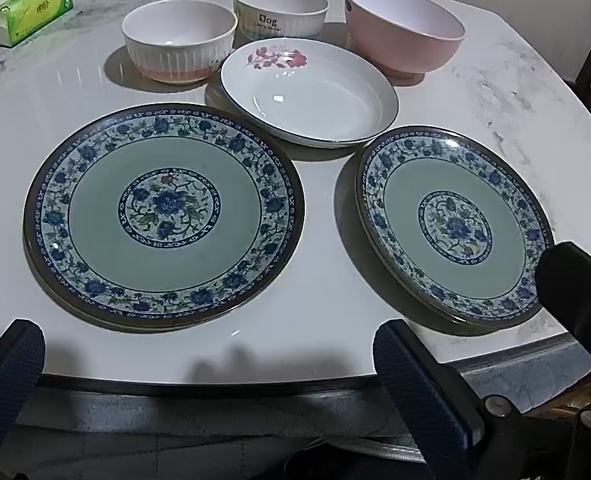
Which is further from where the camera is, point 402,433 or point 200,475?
point 402,433

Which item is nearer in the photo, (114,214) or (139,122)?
(114,214)

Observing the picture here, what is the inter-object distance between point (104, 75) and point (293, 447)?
1.273ft

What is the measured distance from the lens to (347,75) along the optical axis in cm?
39.4

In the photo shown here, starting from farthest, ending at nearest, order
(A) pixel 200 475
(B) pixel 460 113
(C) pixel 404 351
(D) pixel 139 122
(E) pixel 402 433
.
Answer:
1. (B) pixel 460 113
2. (D) pixel 139 122
3. (E) pixel 402 433
4. (A) pixel 200 475
5. (C) pixel 404 351

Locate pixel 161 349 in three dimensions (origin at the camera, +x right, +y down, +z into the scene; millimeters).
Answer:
(-77, 66, 217)

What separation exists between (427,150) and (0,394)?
35.7 centimetres

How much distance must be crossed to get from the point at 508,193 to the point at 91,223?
1.182 ft

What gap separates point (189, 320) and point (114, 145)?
0.165 m

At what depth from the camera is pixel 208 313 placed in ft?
0.712

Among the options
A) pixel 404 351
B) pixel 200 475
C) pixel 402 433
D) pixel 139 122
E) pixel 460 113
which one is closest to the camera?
pixel 404 351

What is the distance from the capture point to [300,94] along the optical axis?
14.77 inches

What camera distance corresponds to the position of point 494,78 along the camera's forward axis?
0.503 metres

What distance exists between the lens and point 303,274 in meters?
0.266

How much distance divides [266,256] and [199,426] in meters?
0.115

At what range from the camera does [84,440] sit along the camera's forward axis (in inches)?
8.21

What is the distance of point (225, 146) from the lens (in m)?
0.303

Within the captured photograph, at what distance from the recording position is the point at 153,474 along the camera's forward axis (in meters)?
0.200

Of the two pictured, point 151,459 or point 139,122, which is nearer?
point 151,459

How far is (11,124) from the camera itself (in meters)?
0.292

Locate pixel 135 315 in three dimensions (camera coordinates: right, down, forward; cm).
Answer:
(-8.9, 4.4, 20.7)

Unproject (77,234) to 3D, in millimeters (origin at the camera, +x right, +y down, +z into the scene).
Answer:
(-147, -2, 237)

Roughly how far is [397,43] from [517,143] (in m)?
0.191
